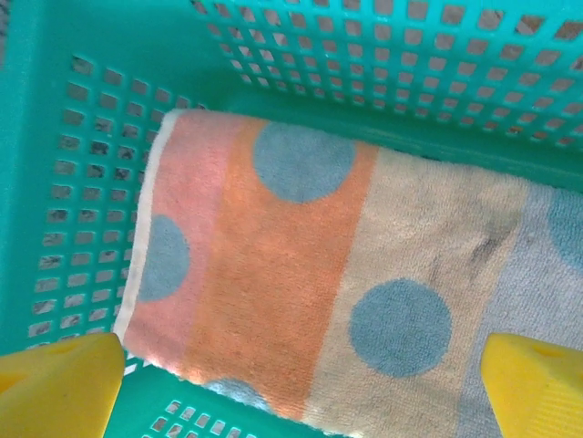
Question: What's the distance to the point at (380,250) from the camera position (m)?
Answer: 0.152 m

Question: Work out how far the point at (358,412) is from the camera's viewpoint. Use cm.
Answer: 15.7 cm

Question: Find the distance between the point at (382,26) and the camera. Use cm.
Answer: 11.8 cm

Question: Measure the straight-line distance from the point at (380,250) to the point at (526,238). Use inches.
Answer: 2.3 in

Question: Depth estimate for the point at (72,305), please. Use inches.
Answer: 6.7 in

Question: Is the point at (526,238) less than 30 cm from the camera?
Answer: Yes

